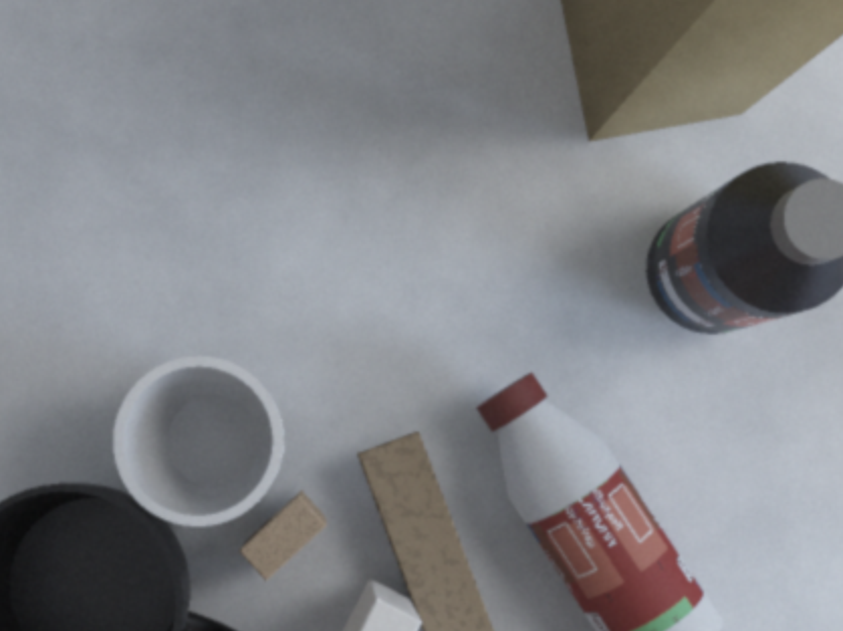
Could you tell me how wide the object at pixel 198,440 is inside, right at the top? About 6.1 cm.
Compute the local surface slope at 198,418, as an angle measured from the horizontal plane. About 0°.
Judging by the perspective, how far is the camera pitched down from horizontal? About 82°.
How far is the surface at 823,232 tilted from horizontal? About 0°.
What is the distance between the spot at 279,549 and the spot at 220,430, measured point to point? About 8.3 cm.
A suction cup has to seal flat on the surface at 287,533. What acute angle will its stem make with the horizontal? About 90°.
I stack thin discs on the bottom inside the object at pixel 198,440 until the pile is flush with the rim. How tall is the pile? About 7.1 cm.
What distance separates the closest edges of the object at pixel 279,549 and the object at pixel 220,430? About 1.0 cm.
